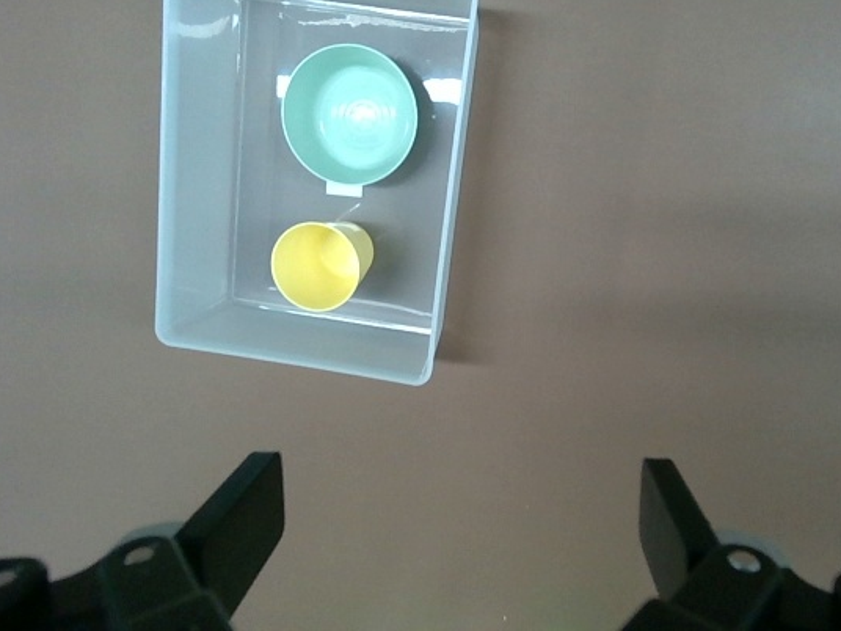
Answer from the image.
- Project the fingertip-to-yellow cup at (320, 261) vector onto the approach axis: how long is it (metres)?
- About 0.395 m.
- Does the hand have to go higher or lower in its camera image to point at the yellow cup at (320, 261)?
- Up.
- The gripper needs to line up with the yellow cup at (320, 261); what side-to-side move does that take (metres)?
- 0.156 m to the left.
